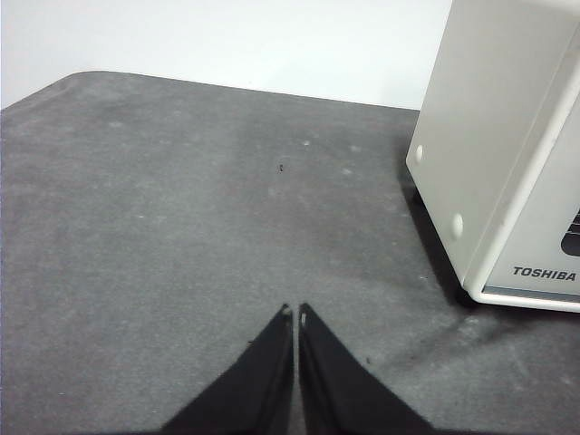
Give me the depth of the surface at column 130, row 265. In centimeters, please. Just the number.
30.2

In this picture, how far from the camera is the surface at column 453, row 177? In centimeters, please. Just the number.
31.0

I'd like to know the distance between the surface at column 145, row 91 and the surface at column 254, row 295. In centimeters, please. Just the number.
46.9

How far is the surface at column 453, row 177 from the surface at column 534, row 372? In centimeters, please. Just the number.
14.1

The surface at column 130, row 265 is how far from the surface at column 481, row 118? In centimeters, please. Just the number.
26.4

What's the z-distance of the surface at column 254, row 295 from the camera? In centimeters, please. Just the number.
29.1

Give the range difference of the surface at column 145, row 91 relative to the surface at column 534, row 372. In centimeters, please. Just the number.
37.3

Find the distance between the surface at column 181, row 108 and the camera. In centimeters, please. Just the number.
58.9

